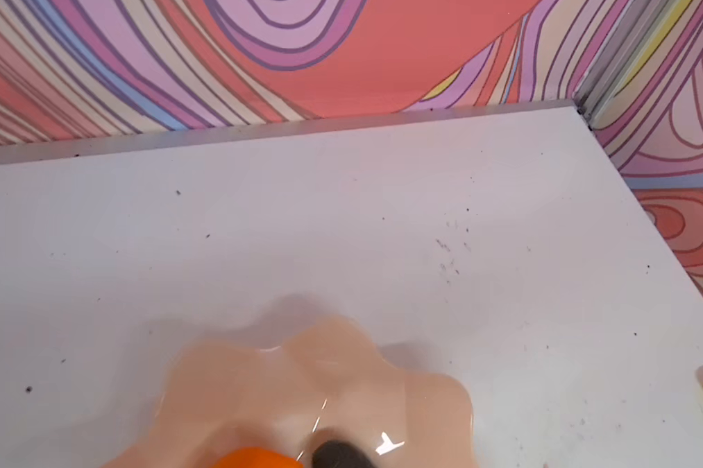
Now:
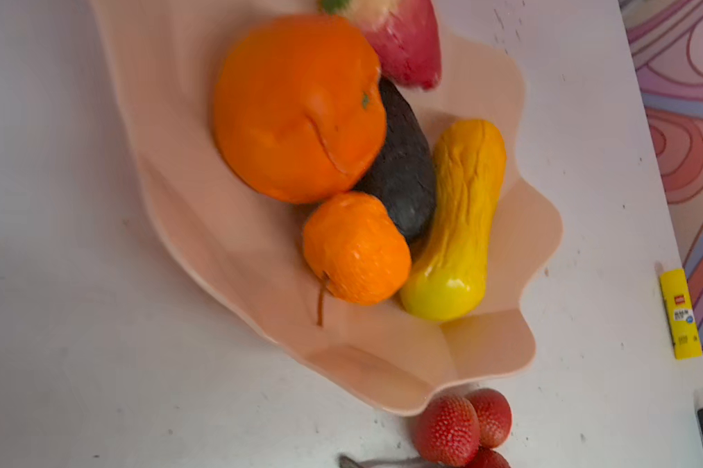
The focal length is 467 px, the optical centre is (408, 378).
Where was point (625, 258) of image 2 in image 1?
[650, 391]
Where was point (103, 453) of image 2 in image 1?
out of view
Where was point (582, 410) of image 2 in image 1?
out of view
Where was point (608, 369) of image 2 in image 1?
out of view
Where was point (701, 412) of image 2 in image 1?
out of view
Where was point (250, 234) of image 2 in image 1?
out of view
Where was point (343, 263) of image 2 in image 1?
out of view
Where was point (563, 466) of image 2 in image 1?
out of view
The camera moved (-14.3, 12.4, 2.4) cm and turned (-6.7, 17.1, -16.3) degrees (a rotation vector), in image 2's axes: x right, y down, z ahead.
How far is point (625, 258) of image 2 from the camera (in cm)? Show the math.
In image 1: (650, 391)
Lens distortion: small, but non-square pixels can throw off triangulation
Estimated depth ≈ 50.8 cm
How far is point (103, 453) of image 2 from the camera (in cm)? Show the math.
In image 1: out of view, so can't triangulate
Estimated depth ≈ 18.3 cm
